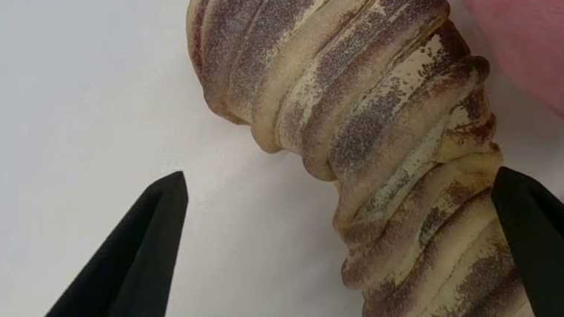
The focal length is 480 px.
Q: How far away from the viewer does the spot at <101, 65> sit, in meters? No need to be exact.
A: approximately 0.19 m
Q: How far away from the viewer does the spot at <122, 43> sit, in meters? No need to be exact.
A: approximately 0.19 m
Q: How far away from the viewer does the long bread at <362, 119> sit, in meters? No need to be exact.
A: approximately 0.12 m
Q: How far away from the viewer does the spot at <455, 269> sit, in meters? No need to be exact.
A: approximately 0.12 m
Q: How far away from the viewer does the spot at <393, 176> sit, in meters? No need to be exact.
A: approximately 0.12 m
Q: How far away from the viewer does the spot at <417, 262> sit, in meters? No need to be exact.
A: approximately 0.12 m
